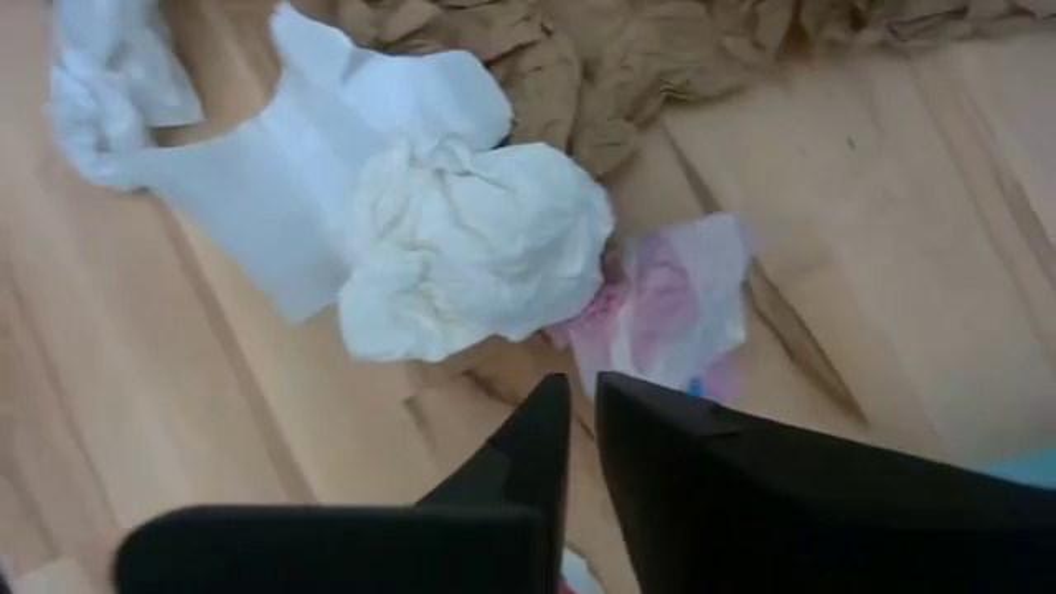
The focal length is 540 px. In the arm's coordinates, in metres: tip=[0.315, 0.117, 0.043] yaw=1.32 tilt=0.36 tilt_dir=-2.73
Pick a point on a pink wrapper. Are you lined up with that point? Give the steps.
Pink wrapper: at (670, 306)
Going straight down, the gripper lands at: (601, 358)
Error right in the picture ≈ 0.019 m
Error up in the picture ≈ 0.015 m
Picture right, in the arm's axes = (cos(yaw), sin(yaw)) = (cos(1.32), sin(1.32)) = (0.248, 0.969)
Picture up, in the arm's axes = (-sin(yaw), cos(yaw)) = (-0.969, 0.248)
Move = error right × picture right + error up × picture up = 0.019 × (0.248, 0.969) + 0.015 × (-0.969, 0.248) = (-0.010, 0.022) m
New position = tip + move = (0.315, 0.117) + (-0.010, 0.022) = (0.305, 0.139) m
Distance to move = √((-0.010)² + 0.022²) = 0.024 m
Lined up (within 0.02 m)? 0.024 ≥ 0.02, so no
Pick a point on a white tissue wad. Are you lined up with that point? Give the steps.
White tissue wad: at (479, 231)
Going straight down, the gripper lands at: (601, 358)
Error right in the picture ≈ -0.025 m
Error up in the picture ≈ 0.033 m
Picture right, in the arm's axes = (cos(yaw), sin(yaw)) = (cos(1.32), sin(1.32)) = (0.248, 0.969)
Picture up, in the arm's axes = (-sin(yaw), cos(yaw)) = (-0.969, 0.248)
Move = error right × picture right + error up × picture up = -0.025 × (0.248, 0.969) + 0.033 × (-0.969, 0.248) = (-0.038, -0.016) m
New position = tip + move = (0.315, 0.117) + (-0.038, -0.016) = (0.277, 0.101) m
Distance to move = √((-0.038)² + (-0.016)²) = 0.041 m
Lined up (within 0.02 m)? 0.041 ≥ 0.02, so no
